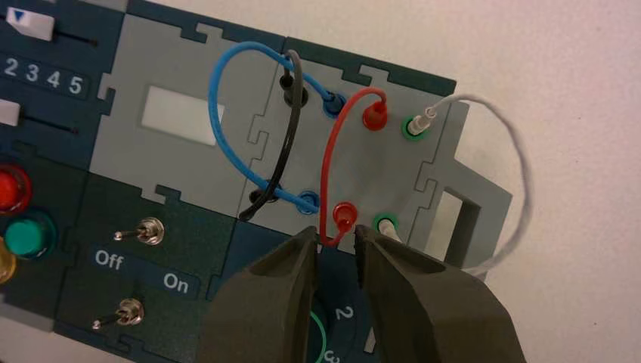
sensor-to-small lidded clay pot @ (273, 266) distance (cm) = No small lidded clay pot in this image
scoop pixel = No scoop in view
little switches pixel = (150, 231)
